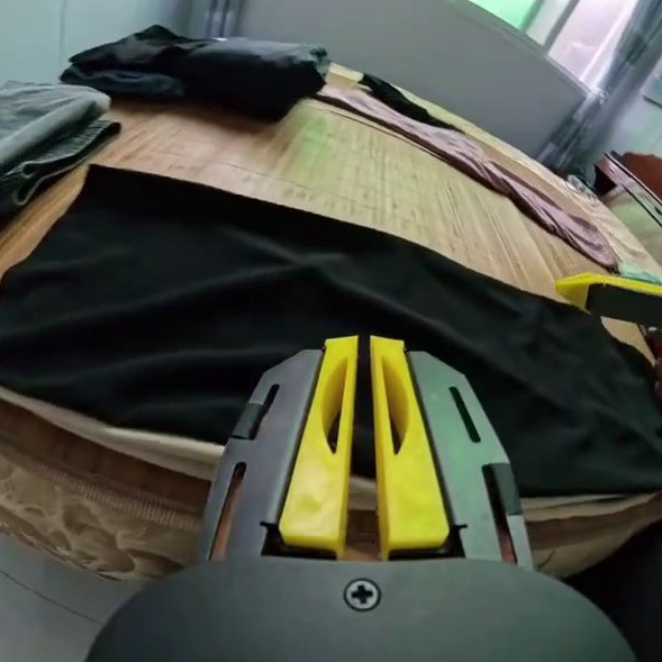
> For my depth test, please say which of the surface at (x=210, y=259) and the surface at (x=590, y=215) is the farther object.
the surface at (x=590, y=215)
> For my depth test, please say which of the surface at (x=519, y=395) and the surface at (x=558, y=234) is the farther object.
the surface at (x=558, y=234)
> For my depth test, please say which of the surface at (x=505, y=383) and the surface at (x=400, y=73) is the farther object.
the surface at (x=400, y=73)
> What's the distance between the surface at (x=558, y=234) and the surface at (x=226, y=229), in cm? Roughly is fine.
89 cm
